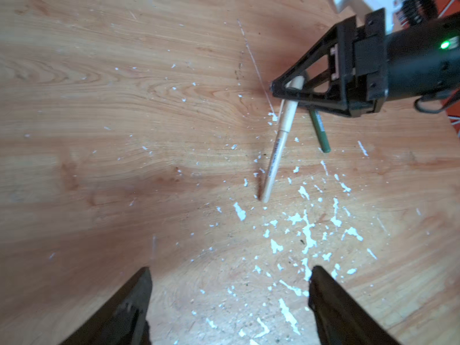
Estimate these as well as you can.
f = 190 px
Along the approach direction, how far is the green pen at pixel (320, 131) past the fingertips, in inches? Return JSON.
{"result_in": 9}
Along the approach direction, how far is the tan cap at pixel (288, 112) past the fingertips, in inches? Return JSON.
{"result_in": 6}
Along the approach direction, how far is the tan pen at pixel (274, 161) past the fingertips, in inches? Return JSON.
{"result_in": 6}
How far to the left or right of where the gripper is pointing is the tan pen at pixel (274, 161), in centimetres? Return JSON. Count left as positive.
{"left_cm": -5}
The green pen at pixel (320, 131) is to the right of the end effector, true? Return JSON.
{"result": true}
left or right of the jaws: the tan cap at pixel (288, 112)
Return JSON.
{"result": "right"}
